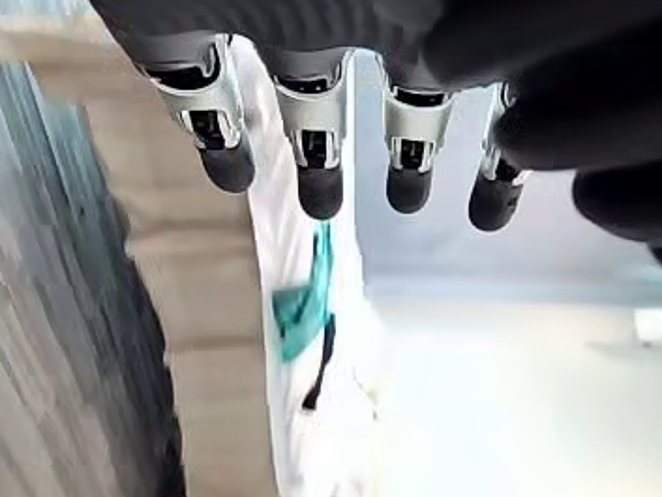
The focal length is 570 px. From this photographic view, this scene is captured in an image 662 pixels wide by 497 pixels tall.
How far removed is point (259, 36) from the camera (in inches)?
4.01

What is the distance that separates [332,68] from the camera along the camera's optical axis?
0.434 feet

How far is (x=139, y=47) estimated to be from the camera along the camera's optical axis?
0.120 m

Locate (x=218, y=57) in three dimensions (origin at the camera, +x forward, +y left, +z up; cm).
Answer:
(12.9, 2.3, 4.1)

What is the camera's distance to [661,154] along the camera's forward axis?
0.061m

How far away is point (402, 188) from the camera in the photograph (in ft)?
0.523

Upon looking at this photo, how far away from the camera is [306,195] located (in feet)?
0.554

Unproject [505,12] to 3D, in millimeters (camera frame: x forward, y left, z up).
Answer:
(61, -19, 26)

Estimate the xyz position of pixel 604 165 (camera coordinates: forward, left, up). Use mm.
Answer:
(69, -36, 11)

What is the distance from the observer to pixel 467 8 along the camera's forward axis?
0.066 m

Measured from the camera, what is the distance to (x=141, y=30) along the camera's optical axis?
4.30 inches

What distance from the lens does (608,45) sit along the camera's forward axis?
56mm
